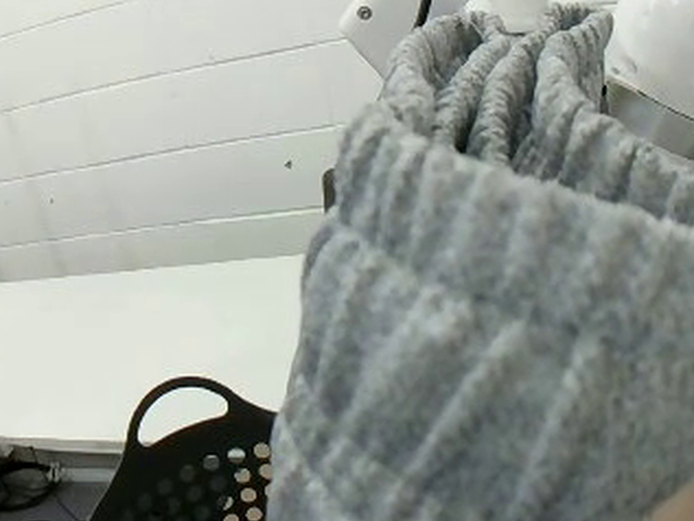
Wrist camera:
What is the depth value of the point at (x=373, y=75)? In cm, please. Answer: Approx. 166.0 centimeters
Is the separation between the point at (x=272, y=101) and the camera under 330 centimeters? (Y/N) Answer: Y
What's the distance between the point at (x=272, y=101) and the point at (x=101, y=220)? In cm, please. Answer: Approx. 53.7 centimeters
